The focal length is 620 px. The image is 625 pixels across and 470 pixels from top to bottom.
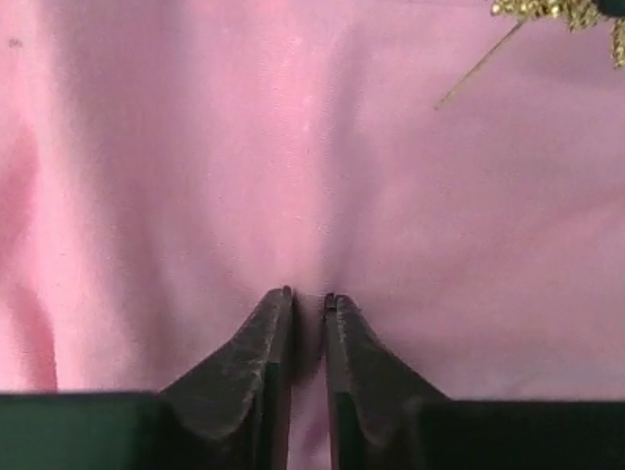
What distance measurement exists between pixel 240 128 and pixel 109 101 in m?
0.031

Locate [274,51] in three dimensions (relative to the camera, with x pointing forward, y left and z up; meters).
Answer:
(0.148, 0.009, 0.044)

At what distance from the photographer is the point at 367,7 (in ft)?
0.482

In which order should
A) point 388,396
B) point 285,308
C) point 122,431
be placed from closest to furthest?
point 122,431
point 388,396
point 285,308

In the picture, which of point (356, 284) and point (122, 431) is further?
point (356, 284)

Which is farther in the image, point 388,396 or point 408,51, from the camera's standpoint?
point 408,51

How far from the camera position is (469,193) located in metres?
0.146

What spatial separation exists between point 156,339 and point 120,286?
0.015m

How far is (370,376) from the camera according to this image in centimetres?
9.3

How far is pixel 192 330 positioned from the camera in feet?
0.488

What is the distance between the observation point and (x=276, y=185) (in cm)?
14.8

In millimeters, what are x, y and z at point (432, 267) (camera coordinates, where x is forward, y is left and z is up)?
(146, -28, -8)

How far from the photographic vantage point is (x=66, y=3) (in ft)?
0.481

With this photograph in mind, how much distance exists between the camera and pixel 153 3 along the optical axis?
0.148 m

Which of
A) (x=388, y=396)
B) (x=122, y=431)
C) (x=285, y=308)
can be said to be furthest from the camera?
(x=285, y=308)

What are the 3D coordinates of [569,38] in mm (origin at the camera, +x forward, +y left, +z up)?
(145, -61, 46)

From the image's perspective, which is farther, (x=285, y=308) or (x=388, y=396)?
(x=285, y=308)

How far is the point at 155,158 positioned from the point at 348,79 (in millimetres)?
50

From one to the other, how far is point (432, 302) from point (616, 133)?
0.060 metres

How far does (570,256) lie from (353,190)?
0.177ft

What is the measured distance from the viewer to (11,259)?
0.491 ft

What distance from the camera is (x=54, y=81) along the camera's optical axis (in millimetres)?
146

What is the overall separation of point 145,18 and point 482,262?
9.9 centimetres
